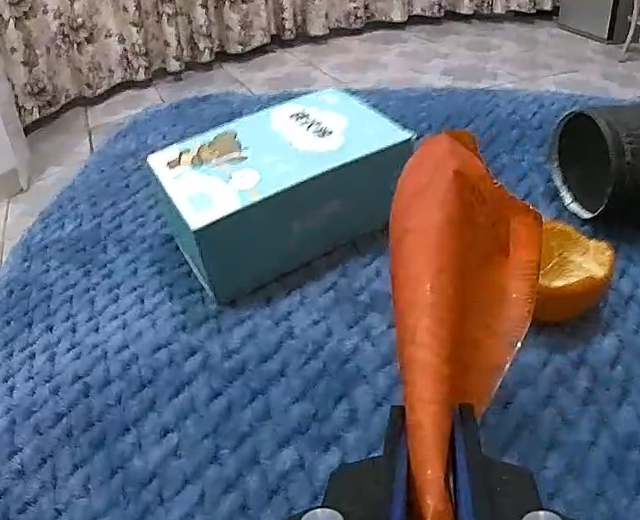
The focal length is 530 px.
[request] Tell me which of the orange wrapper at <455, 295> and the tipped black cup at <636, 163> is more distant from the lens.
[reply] the tipped black cup
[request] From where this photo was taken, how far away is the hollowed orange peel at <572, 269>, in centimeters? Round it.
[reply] about 19 centimeters
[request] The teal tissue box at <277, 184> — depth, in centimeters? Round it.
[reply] about 21 centimeters
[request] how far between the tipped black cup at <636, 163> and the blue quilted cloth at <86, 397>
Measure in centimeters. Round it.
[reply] about 26 centimeters
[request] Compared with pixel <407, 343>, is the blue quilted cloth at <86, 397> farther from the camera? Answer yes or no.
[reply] yes
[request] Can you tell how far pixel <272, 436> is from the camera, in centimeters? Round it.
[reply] about 17 centimeters
